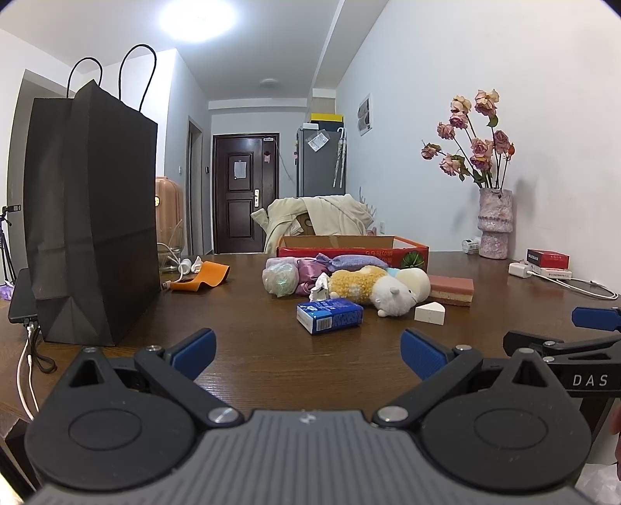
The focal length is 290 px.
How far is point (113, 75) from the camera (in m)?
2.260
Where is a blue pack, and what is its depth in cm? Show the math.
Pixel: (339, 312)
Edge pixels: (298, 320), (362, 311)
Size in the image = sqrt((362 - 298)^2 + (320 - 311)^2) = 65 px
True size ≈ 8.6 cm
Distance from the camera = focal length * true size / size in the image = 290 * 8.6 / 65 = 38.4 cm
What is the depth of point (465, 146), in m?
1.068
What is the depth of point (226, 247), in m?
4.976
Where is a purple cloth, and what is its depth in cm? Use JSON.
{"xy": [309, 269], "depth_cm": 50.5}
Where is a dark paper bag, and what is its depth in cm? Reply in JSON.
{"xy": [89, 171], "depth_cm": 24.4}
